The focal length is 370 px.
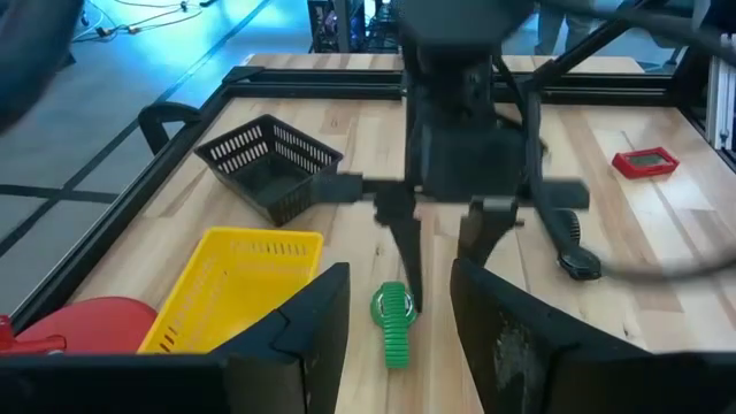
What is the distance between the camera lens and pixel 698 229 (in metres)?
0.39

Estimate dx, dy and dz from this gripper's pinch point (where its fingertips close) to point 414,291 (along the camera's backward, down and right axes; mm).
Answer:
(-155, 38, 21)

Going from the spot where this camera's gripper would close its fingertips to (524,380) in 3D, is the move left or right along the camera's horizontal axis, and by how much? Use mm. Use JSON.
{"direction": "right", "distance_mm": 18}

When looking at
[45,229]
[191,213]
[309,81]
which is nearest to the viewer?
[191,213]

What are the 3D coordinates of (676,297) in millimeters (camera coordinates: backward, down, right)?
(-336, 79, 279)

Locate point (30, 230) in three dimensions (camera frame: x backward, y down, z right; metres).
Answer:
(-1.667, 0.090, -1.539)

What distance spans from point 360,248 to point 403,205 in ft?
0.53

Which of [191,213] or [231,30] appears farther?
[231,30]

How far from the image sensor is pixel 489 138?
0.611 feet

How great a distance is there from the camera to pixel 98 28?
11.298ft

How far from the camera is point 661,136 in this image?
51.0cm

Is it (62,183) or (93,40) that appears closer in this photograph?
(62,183)

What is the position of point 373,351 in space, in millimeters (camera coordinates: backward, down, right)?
(-316, 120, 2)

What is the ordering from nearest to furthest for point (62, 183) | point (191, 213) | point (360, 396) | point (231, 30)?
point (360, 396), point (191, 213), point (62, 183), point (231, 30)

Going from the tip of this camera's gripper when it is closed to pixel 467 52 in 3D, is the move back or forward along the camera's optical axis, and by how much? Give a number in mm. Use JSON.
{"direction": "forward", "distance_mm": 69}

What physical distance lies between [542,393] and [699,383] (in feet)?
0.10

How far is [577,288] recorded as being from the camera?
0.35 m

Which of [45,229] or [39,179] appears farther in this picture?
[39,179]

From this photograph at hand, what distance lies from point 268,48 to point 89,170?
1.64m

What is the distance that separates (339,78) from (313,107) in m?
0.09

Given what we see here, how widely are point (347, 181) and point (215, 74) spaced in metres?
2.89

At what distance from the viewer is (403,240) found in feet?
0.83

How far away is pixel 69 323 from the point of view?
319mm

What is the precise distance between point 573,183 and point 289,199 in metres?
0.27

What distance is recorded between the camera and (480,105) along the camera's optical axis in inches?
9.22

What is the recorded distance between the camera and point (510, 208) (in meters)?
0.24

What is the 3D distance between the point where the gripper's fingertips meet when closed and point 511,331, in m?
0.04
